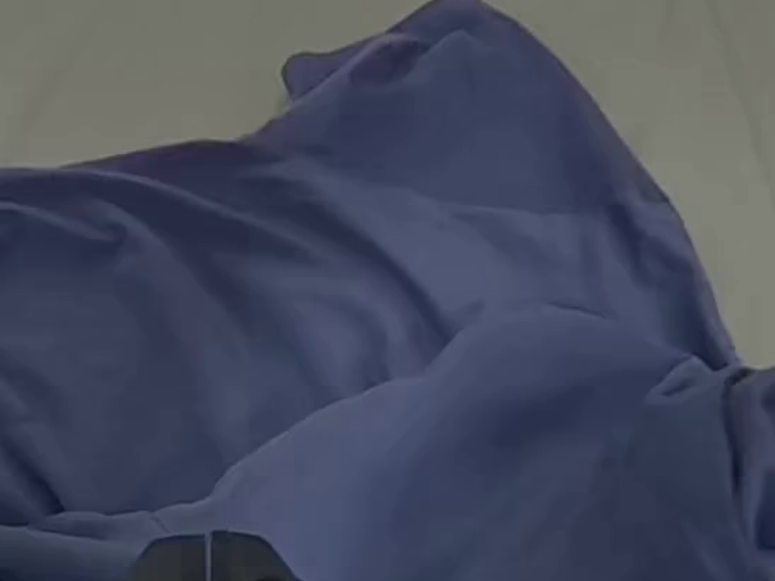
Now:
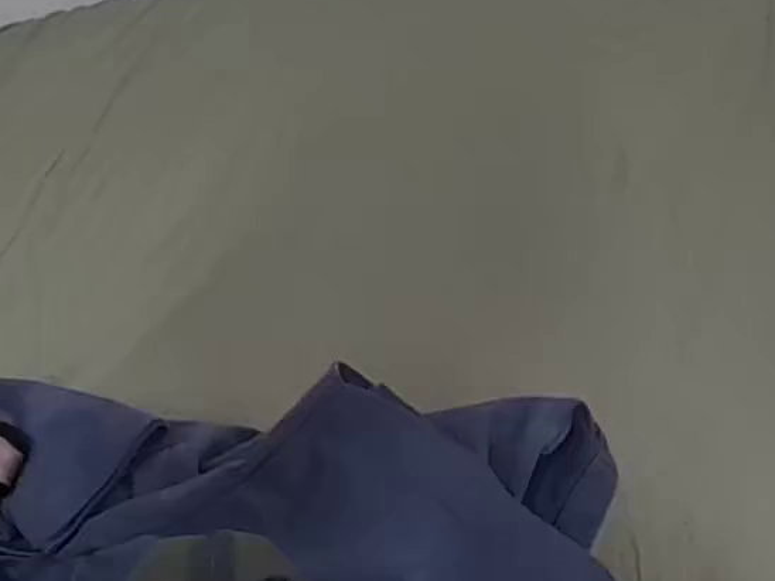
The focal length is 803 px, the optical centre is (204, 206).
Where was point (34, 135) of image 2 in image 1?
out of view
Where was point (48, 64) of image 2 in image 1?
out of view
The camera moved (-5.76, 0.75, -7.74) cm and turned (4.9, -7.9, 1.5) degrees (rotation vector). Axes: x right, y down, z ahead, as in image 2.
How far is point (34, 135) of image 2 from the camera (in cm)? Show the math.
Same point in image 1: out of view, so can't triangulate
Depth by eye: about 86.8 cm
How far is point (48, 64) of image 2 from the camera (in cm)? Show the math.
Same point in image 1: out of view, so can't triangulate
Depth by eye: about 108.3 cm
